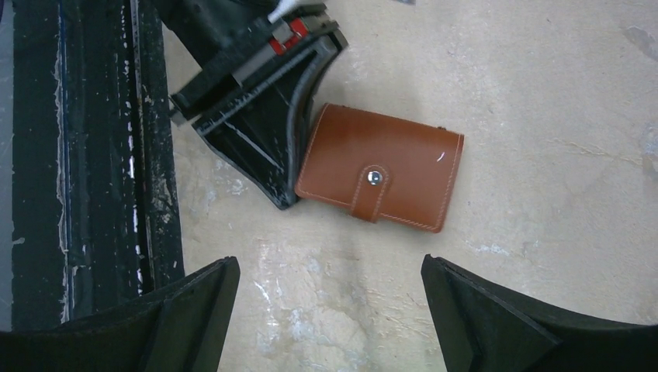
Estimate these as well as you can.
The camera depth at pixel column 22, row 159 is 29.3 cm.
distance from pixel column 524, row 230 to pixel column 22, row 159 is roughly 41.7 cm
From the lens, pixel column 524, row 230 is about 23.8 cm away.
Measured from the camera, the farther of pixel column 147, row 71 and pixel column 503, row 213 is pixel column 147, row 71.
From the lens, pixel column 86, row 208 is about 28.1 cm away.
